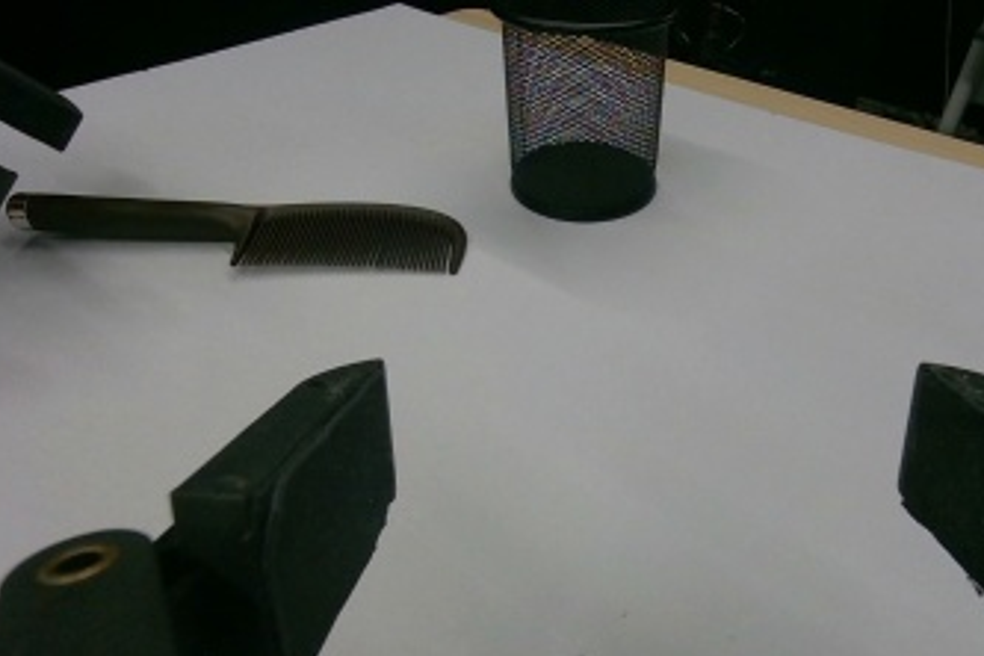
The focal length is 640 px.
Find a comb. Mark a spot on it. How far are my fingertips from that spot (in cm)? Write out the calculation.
Where the fingertips would meet: pixel (640, 391), depth ~ 11.2 cm
Comb: pixel (341, 234), depth ~ 31.7 cm
Ahead = object depth - fingertip depth = 31.7 - 11.2 = 20.5 cm
Right of the fingertips ~ -13.2 cm
Down from the fingertips ~ -6.5 cm
Straight-line distance = sqrt(ahead**2 + right**2 + down**2) = sqrt(20.5**2 + (-13.2)**2 + (-6.5)**2) = 25.2 cm
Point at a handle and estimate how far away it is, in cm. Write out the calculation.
Pixel: (84, 217)
Edge pixels: (9, 213), (248, 225)
Apparent size = sqrt((248 - 9)**2 + (225 - 213)**2) = 239 px
Physical size ~ 11.1 cm
Depth = focal length * physical size / apparent size = 640 * 11.1 / 239 = 29.7 cm
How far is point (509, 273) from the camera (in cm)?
30.6
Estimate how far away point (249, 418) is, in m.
0.238
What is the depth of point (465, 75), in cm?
49.0
